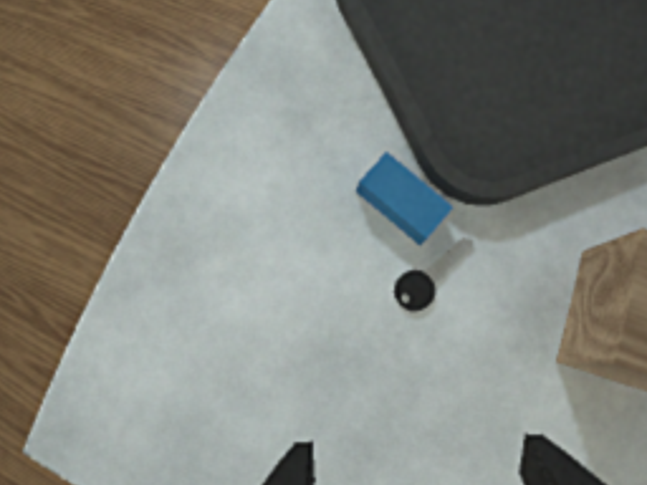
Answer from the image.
the surface at [114, 450] depth from viewpoint (centimeters): 24.1
Distance (the key near [428, 279], the surface at [160, 198]) (centimeters): 13.2
line length the tray near [529, 44] to the surface at [114, 450] (centimeters): 29.6
the tray near [529, 44] observed depth (centimeters): 28.4
range the surface at [87, 375] to the block near [403, 198] (centimeters): 16.7
more remote of the surface at [87, 375] and the surface at [228, 44]: surface at [228, 44]
depth to the block near [403, 198] (centimeters): 25.0
